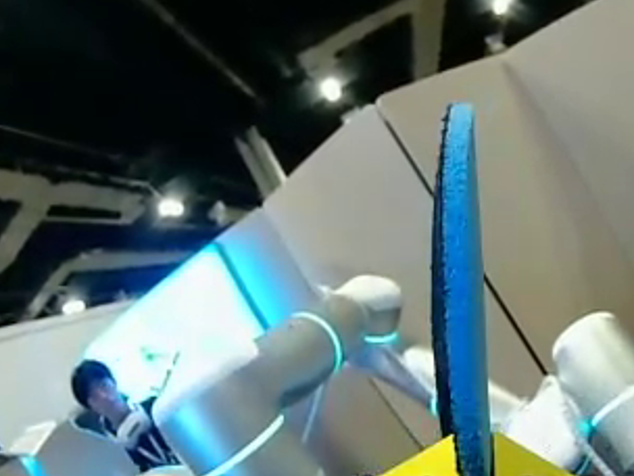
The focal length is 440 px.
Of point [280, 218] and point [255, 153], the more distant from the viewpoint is point [255, 153].
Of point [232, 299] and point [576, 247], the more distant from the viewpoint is point [232, 299].
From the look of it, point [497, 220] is 1.67 metres from the camera.
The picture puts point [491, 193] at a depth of 1.70 metres.
